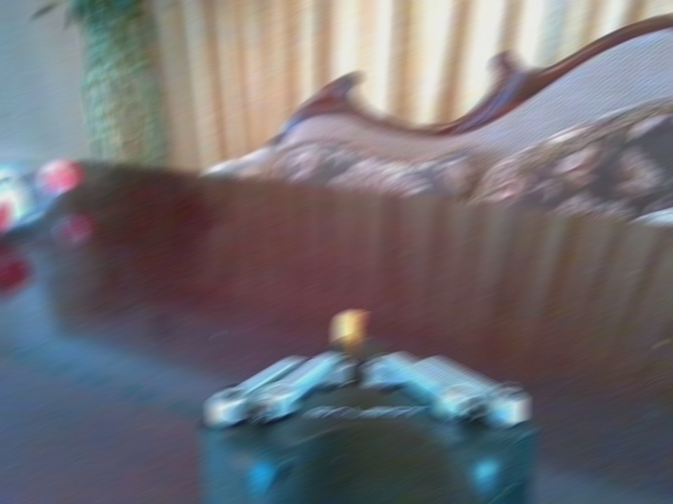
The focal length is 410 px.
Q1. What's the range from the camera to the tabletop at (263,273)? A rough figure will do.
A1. 13 inches.

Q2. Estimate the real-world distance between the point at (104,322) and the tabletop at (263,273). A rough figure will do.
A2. 5 inches.

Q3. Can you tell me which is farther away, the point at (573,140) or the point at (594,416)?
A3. The point at (573,140).

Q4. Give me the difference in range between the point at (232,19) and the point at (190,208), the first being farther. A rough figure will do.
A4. 67 inches.

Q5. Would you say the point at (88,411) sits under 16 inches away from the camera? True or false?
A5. True.

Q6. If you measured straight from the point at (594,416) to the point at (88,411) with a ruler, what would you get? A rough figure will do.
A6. 10 inches.

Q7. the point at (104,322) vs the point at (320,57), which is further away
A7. The point at (320,57).

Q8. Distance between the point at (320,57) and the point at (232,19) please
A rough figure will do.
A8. 21 inches.

